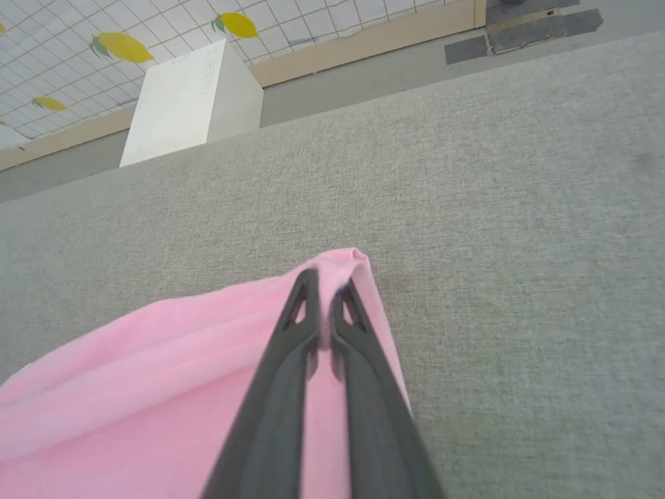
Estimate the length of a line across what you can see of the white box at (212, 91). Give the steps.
Real span ≈ 26.5 cm
Endpoints: (134, 113), (256, 80)
Apparent span = √((256 − 134)² + (113 − 80)²) = 126 px
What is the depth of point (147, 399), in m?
0.169
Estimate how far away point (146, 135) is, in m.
0.674
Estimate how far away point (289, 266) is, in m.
0.187
